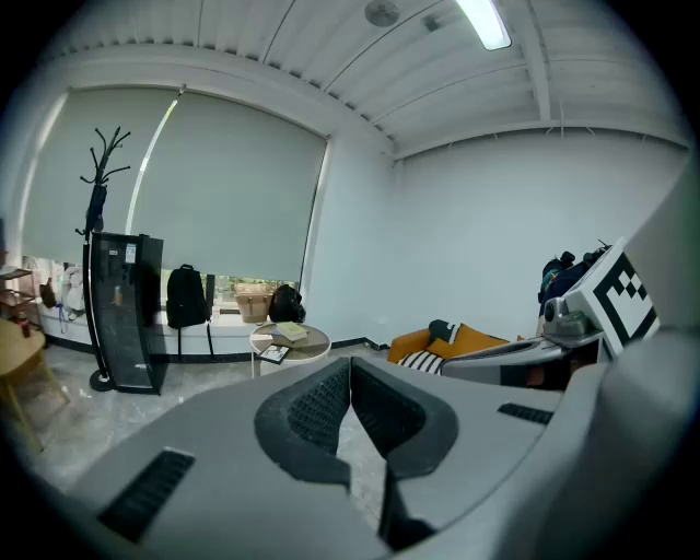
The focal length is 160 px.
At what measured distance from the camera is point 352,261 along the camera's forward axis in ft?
6.68

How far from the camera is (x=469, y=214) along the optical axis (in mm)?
1537

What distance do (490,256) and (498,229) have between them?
11.74 inches

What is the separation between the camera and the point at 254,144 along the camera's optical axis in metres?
1.33

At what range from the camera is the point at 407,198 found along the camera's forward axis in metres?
2.15

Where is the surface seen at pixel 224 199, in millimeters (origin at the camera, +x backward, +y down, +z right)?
(-1292, -749, -1200)

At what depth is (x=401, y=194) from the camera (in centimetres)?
222.3

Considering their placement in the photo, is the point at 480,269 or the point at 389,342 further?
the point at 389,342

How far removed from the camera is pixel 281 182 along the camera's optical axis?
1.60 meters

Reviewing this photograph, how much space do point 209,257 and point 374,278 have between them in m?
1.98

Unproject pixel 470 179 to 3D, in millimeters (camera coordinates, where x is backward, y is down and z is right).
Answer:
(-1506, -1130, 1410)

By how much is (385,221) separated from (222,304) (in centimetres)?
234.6

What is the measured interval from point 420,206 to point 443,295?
119.5 centimetres

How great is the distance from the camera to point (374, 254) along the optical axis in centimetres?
225.2

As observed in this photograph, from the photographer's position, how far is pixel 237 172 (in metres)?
1.31

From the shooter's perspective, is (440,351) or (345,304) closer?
(440,351)

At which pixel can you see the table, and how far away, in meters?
(308,350), 1.098 meters

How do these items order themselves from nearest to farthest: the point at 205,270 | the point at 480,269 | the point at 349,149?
1. the point at 205,270
2. the point at 480,269
3. the point at 349,149
